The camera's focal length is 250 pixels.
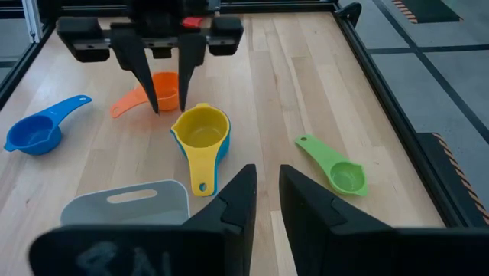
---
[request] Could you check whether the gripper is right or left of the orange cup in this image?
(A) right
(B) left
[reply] A
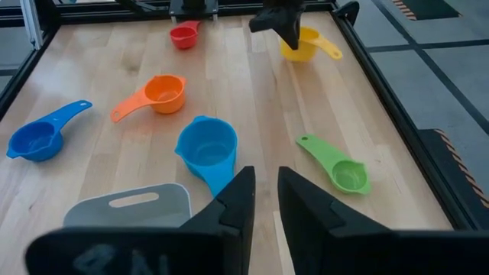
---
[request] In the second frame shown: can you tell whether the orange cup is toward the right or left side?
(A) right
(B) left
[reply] B
